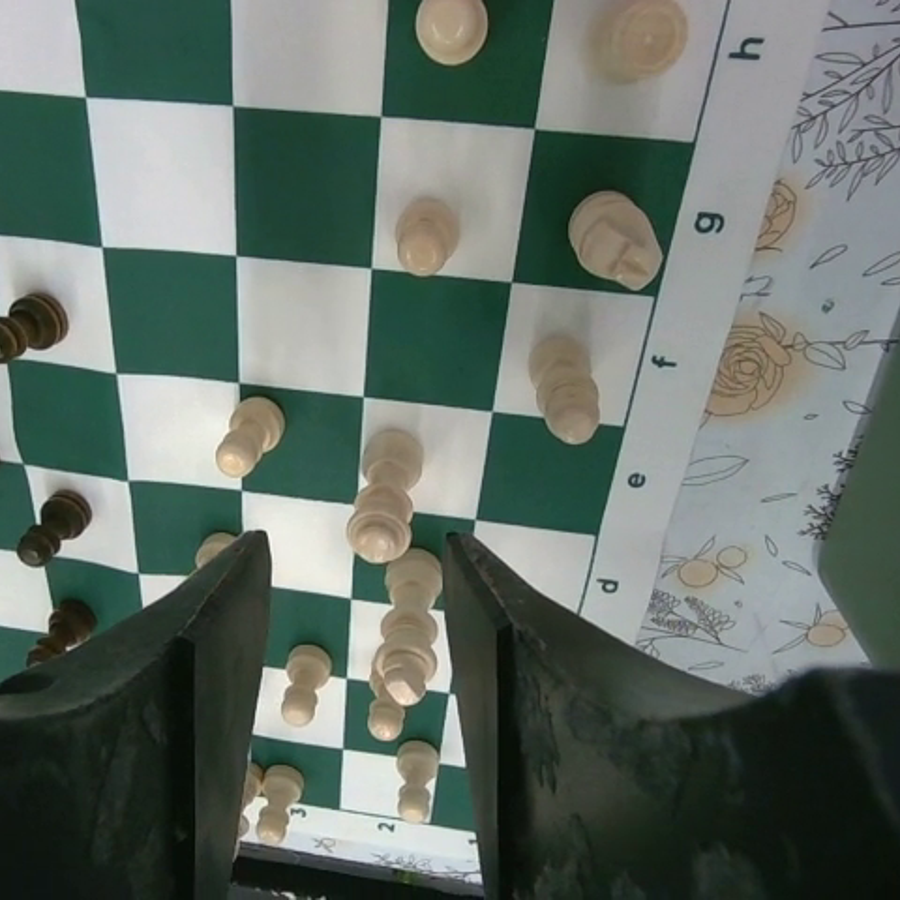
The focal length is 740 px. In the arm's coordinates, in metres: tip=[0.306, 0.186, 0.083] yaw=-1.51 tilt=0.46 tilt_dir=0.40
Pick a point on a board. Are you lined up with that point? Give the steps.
Board: at (299, 188)
Going straight down, the gripper lands at: (395, 418)
Error right in the picture: about -0.025 m
Error up in the picture: about 0.064 m
Picture right, in the arm's axes = (cos(yaw), sin(yaw)) = (cos(-1.51), sin(-1.51)) = (0.061, -0.998)
Picture up, in the arm's axes = (-sin(yaw), cos(yaw)) = (0.998, 0.061)
Move = error right * picture right + error up * picture up = -0.025 * (0.061, -0.998) + 0.064 * (0.998, 0.061) = (0.062, 0.029) m
New position = tip + move = (0.306, 0.186) + (0.062, 0.029) = (0.368, 0.215) m
Length of the move = sqrt(0.062^2 + 0.029^2) = 0.068 m
Lined up (within 0.02 m)? 0.068 >= 0.02, so no
